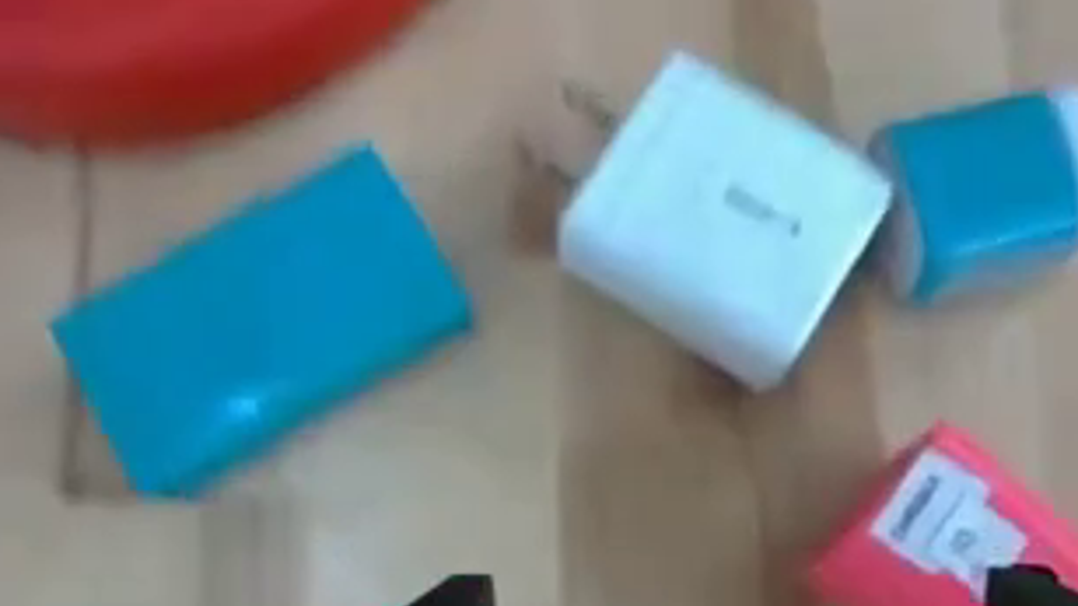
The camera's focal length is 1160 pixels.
In a copy of this image mirrored top-to-bottom, is the flat teal rectangle located at 260,317 to the left or right of the pink block located at 950,562? -> left
Sweeping your gaze from the left side of the picture, which of the small teal block located at 1002,190 or the white block located at 726,215 would you notice earlier? -> the white block
Tracing a straight line with your finger from the flat teal rectangle located at 260,317 toward the pink block located at 950,562, do you move left or right? -> right
Going straight to the white block located at 726,215 from the small teal block located at 1002,190, does the wrist move toward the image's left or right side? -> left
